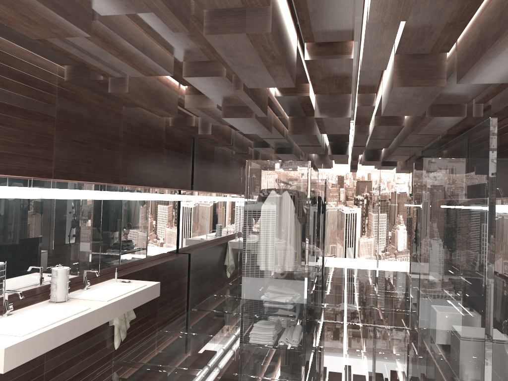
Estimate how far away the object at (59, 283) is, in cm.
332.8
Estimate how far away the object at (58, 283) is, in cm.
332.1
